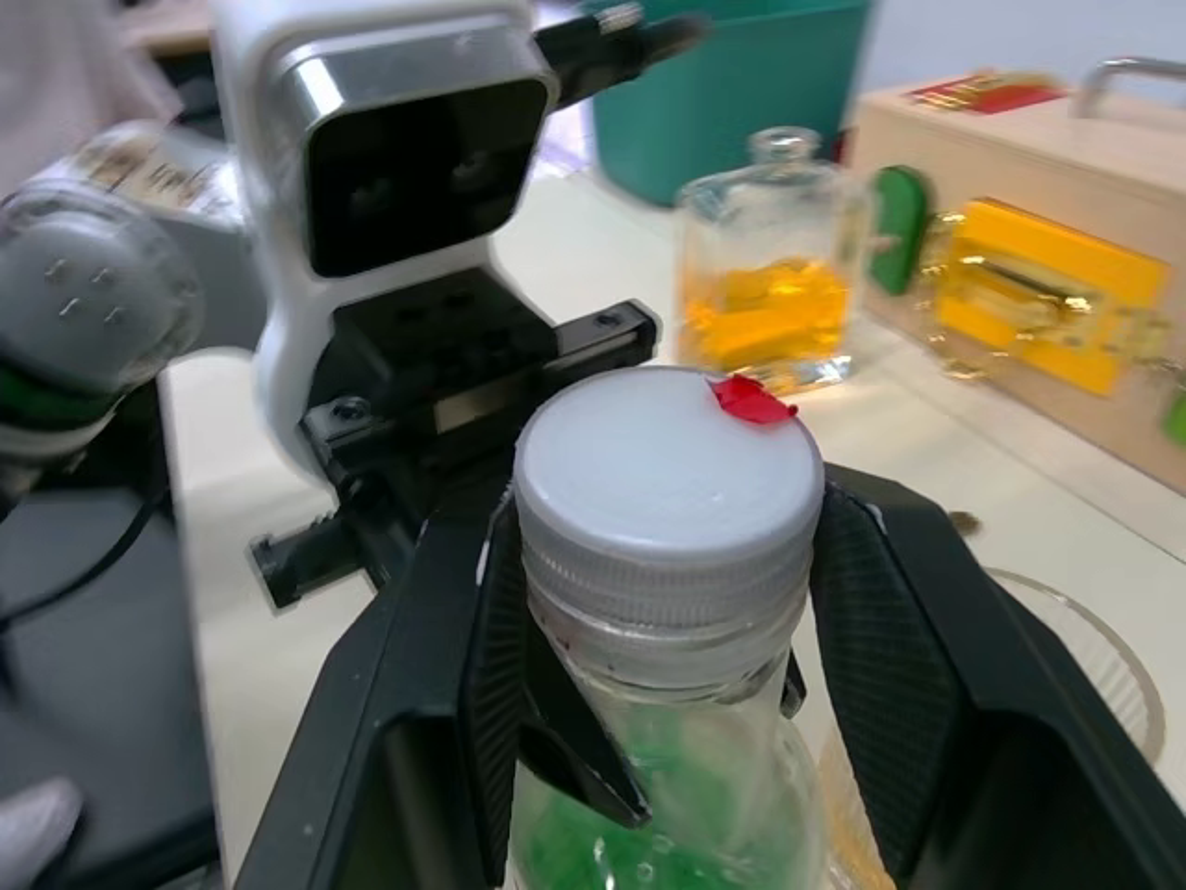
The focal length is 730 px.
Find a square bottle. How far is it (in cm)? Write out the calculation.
Pixel: (769, 280)
Edges: (677, 259), (864, 259)
Size in pixels = 864 - 677 = 187 px
Real size ≈ 10.3 cm
Depth = focal length * real size / size in pixels = 730 * 10.3 / 187 = 40.2 cm
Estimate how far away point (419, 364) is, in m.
0.13
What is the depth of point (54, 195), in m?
0.18
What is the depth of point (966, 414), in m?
0.41
